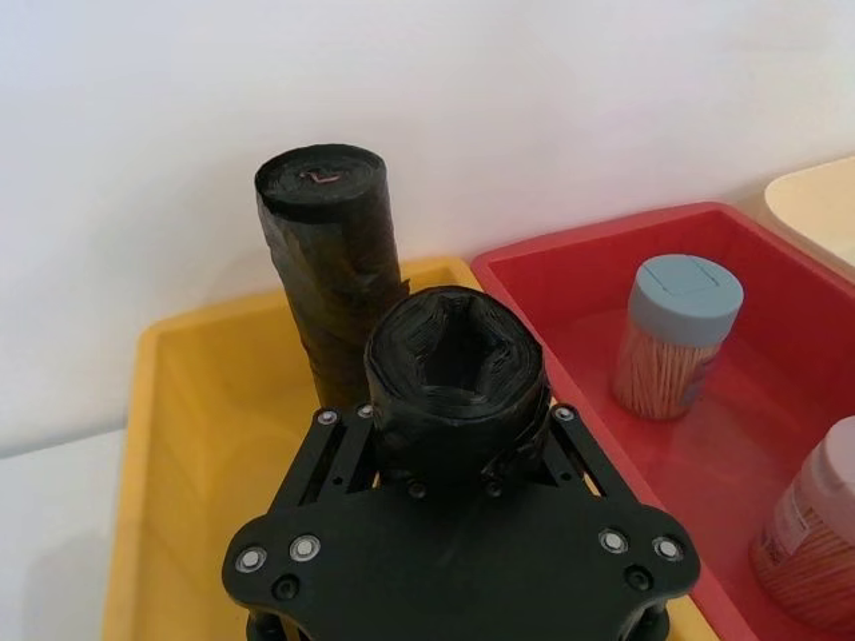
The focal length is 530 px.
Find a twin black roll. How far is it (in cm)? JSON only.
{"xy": [325, 217], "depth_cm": 17.3}
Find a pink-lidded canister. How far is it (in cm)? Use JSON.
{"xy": [803, 553], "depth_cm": 20.6}
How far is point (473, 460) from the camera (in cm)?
11.6
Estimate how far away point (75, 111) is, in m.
0.212
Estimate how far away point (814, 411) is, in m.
0.312
